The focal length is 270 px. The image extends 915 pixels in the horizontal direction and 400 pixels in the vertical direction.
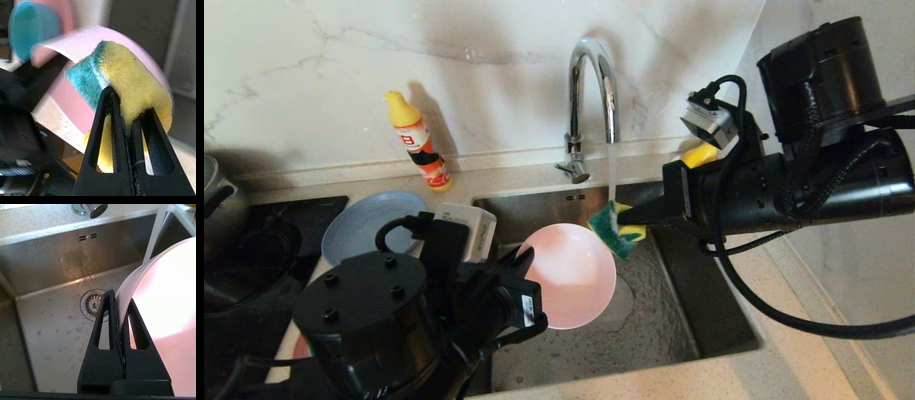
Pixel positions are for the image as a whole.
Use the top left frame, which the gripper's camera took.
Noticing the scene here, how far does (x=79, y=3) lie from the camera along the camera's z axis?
467 mm

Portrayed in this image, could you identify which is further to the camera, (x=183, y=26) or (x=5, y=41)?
(x=5, y=41)

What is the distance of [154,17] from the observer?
0.539 meters

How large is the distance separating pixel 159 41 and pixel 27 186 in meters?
0.433

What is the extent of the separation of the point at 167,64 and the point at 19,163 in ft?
1.472

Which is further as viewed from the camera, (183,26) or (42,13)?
(183,26)

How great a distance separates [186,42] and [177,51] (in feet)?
0.089

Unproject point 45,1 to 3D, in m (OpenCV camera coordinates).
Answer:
(-0.098, -0.178, 0.497)

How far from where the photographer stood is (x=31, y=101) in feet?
0.837

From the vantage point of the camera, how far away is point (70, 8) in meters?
0.481

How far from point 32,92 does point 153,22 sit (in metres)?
0.366

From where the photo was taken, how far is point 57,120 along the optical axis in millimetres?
546

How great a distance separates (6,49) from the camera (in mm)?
680

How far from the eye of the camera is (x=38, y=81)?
24.8 cm

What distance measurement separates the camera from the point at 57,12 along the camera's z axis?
48.8cm

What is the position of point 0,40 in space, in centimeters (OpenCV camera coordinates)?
(-26.2, -15.4, 71.1)
